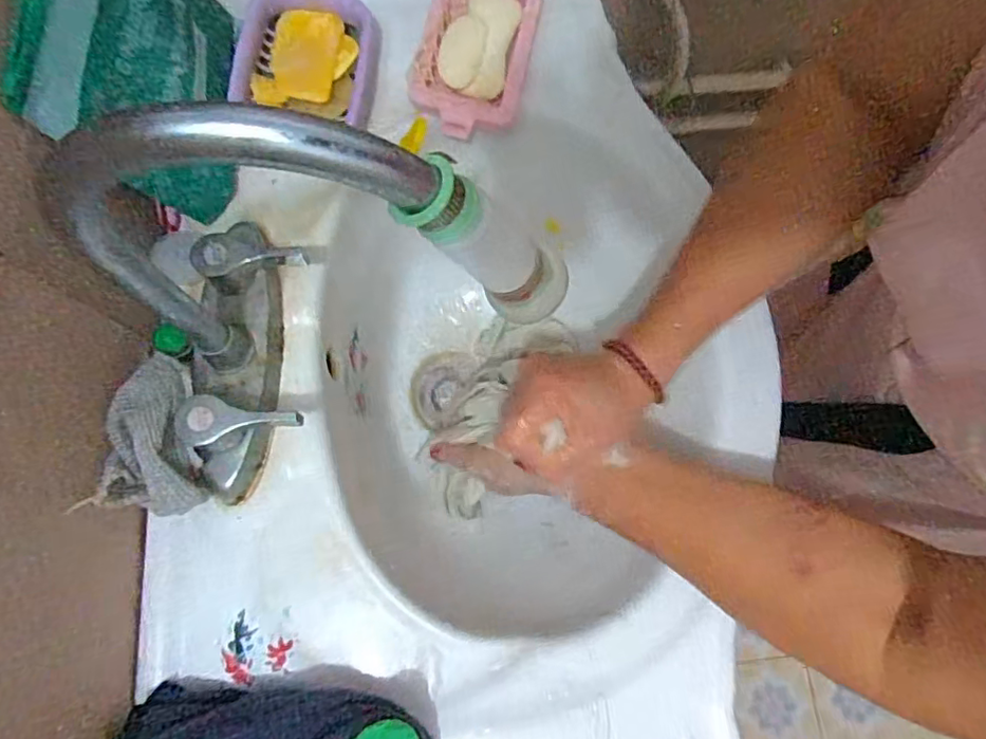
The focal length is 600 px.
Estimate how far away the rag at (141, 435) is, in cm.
33.3
